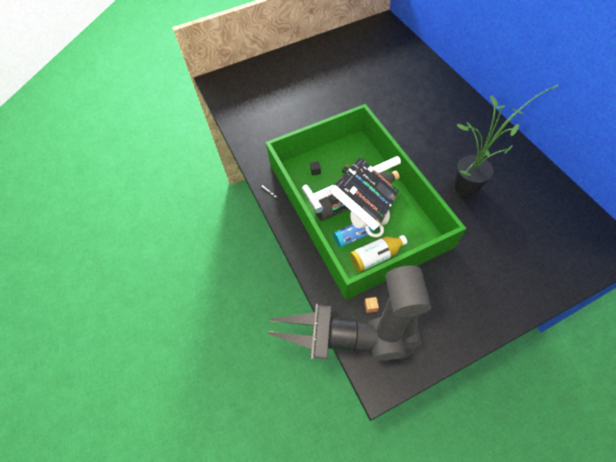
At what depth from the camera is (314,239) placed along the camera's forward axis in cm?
126.6

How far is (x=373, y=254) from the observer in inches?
46.95

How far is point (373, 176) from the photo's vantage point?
4.070 feet

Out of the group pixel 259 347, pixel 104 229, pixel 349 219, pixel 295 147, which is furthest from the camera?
pixel 104 229

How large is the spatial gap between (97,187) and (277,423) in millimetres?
1799

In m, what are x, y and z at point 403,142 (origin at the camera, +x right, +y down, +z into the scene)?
(0.364, -0.340, 1.502)

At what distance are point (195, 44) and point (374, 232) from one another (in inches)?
43.30

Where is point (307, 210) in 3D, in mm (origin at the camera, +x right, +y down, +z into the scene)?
(-1, -64, 1222)

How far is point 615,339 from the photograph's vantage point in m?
1.860

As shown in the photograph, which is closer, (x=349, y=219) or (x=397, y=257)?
(x=397, y=257)

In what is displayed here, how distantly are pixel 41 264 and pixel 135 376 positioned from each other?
913 mm

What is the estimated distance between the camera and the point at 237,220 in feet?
7.549

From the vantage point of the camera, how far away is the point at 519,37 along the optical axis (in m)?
1.337

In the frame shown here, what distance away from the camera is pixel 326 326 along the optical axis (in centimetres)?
87.4

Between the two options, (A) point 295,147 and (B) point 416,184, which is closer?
(B) point 416,184

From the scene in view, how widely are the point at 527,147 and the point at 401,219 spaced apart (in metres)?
0.584

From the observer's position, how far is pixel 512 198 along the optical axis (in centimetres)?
135.0
